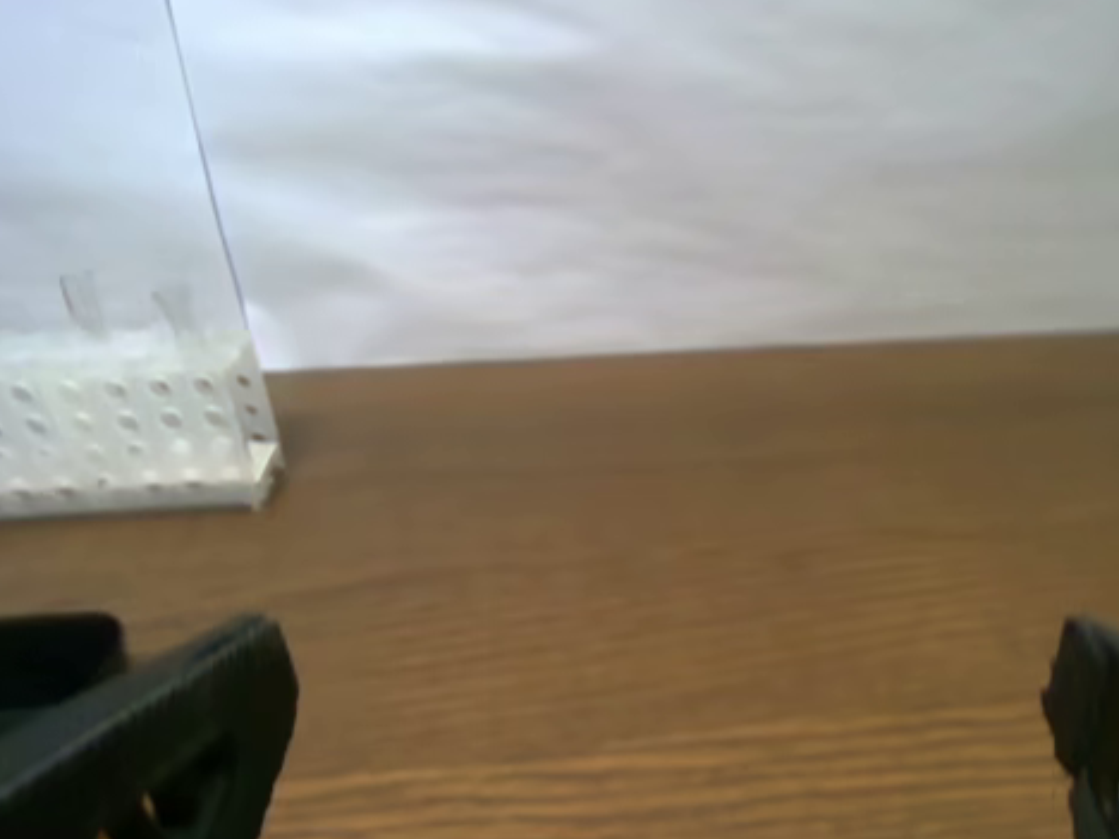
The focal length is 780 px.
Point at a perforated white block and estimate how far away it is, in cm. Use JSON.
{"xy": [75, 424], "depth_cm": 41.2}
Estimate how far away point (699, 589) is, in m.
0.388
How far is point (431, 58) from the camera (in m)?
0.519
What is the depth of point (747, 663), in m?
0.345
